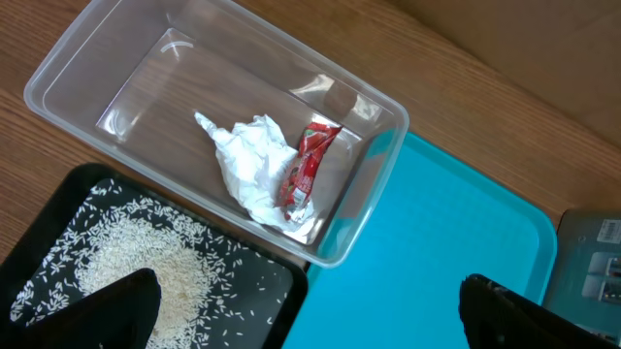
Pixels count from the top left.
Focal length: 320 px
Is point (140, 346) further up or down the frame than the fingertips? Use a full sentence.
In the frame, point (140, 346) appears further down.
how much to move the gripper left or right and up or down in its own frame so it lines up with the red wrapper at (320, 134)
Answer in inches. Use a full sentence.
To center the red wrapper at (320, 134) on the tool axis, the gripper moves 0.4 in right and 2.1 in down.
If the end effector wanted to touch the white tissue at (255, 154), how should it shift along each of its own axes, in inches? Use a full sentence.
In the end effector's frame, the offset from the fingertips to the white tissue at (255, 154) is 2.4 in left, 2.3 in down and 9.9 in forward.
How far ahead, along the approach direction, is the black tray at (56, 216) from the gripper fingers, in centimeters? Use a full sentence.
For the fingertips to be even with the black tray at (56, 216), the arm must advance 20.2 cm.
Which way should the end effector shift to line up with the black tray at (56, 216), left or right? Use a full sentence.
Relative to the end effector, the black tray at (56, 216) falls on the left.
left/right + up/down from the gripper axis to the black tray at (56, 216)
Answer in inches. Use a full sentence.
Aligning the claw with the black tray at (56, 216) in the gripper's own frame takes 10.5 in left and 4.3 in down.
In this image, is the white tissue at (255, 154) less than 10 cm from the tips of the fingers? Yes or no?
No
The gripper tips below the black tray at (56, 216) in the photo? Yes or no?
Yes.
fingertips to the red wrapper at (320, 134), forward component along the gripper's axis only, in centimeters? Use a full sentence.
Along the tool axis, the red wrapper at (320, 134) sits beyond the tool tip by 30.4 cm.
